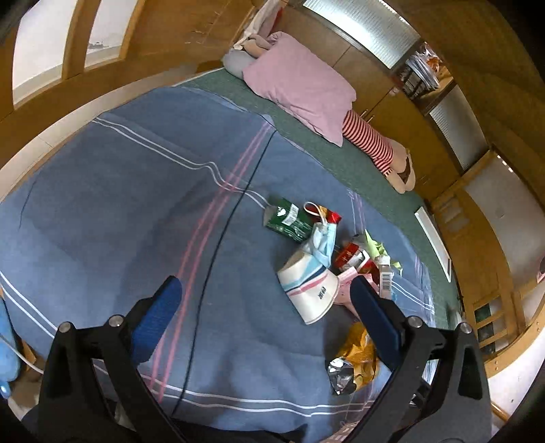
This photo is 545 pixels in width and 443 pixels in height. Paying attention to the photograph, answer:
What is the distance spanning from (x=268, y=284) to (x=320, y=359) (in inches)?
5.46

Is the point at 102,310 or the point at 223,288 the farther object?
the point at 223,288

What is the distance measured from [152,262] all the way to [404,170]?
1.265m

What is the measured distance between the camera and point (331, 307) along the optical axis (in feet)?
1.020

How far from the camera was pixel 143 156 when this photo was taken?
27.8cm

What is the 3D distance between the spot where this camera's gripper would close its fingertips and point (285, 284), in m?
0.154

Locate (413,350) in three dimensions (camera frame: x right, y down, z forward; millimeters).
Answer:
(52, 45, 47)

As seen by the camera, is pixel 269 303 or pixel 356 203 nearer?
pixel 269 303

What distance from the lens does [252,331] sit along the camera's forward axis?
226mm

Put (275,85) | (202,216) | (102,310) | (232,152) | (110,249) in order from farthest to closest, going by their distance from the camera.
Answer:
(275,85)
(232,152)
(202,216)
(110,249)
(102,310)

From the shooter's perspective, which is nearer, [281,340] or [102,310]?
[102,310]

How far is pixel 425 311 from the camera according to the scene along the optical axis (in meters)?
0.484

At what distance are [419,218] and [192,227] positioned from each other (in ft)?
4.050

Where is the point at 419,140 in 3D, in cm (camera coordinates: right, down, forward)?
(114.8, -58.3, 114.5)

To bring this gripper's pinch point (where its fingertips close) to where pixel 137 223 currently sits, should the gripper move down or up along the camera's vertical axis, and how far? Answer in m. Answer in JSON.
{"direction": "up", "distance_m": 0.030}

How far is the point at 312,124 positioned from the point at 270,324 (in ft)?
2.304

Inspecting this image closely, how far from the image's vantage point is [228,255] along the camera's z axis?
0.270 metres

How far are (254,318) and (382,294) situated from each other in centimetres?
23.6

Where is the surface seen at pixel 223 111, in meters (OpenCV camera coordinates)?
(-0.100, -0.269, 0.467)

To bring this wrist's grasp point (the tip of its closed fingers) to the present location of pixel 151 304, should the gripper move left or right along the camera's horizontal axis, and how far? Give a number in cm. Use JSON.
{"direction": "left", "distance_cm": 4.8}

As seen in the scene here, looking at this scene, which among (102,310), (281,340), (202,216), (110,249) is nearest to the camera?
(102,310)

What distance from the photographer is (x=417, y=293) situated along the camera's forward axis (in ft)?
1.667

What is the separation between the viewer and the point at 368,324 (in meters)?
0.082

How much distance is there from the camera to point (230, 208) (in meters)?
0.315

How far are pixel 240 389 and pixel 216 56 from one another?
0.971 metres

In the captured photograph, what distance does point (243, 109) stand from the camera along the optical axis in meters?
0.518

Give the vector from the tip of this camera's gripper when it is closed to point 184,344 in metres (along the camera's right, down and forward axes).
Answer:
(-0.082, 0.094, 0.047)
